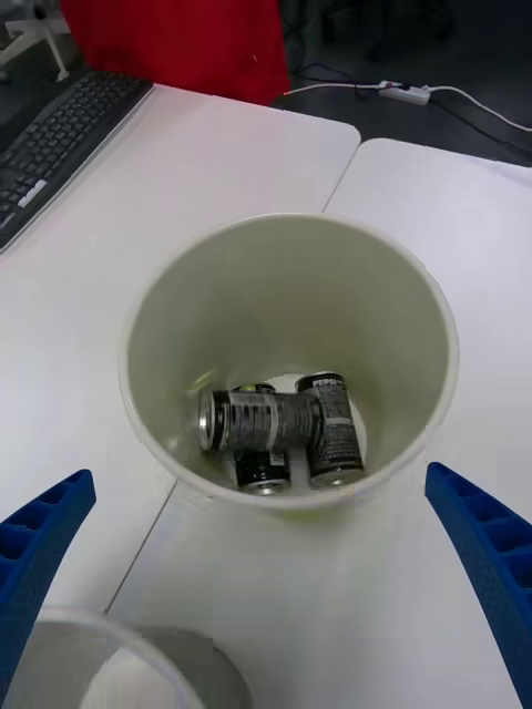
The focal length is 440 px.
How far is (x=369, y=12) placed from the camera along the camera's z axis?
7.677ft

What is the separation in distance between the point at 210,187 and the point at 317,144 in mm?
188

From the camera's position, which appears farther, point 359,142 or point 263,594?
point 359,142

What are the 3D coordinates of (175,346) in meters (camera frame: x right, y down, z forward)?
(-0.070, -0.008, 0.345)

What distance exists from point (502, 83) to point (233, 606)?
2.426 m

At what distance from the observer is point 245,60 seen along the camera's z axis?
808 millimetres

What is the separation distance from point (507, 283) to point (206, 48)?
2.122 feet

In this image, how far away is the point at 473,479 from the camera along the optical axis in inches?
16.98

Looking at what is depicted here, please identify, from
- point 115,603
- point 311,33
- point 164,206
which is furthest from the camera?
point 311,33

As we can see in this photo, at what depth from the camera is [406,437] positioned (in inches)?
11.29

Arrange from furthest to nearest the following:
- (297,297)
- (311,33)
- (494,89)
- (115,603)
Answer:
(311,33) → (494,89) → (115,603) → (297,297)

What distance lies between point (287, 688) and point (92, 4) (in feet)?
3.351

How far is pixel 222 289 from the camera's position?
0.354 meters

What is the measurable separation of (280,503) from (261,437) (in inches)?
5.87

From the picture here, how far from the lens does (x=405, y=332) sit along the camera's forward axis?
12.61 inches

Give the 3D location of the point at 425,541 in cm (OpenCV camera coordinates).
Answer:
(15.2, 17.5, 41.0)

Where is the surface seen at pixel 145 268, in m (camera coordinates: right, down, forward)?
(-0.164, -0.122, 0.599)

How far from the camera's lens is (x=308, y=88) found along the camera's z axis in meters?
2.119

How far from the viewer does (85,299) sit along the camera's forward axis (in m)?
0.584

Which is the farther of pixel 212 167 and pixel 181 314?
pixel 212 167

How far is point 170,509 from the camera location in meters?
0.448

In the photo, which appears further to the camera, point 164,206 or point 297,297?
point 164,206

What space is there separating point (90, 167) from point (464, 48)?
226.4cm
